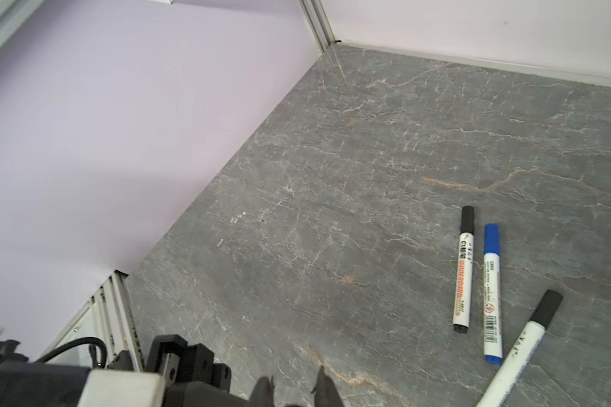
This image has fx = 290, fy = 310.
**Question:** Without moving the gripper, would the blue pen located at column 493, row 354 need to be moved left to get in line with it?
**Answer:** Yes

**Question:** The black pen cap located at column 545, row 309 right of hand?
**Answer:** Yes

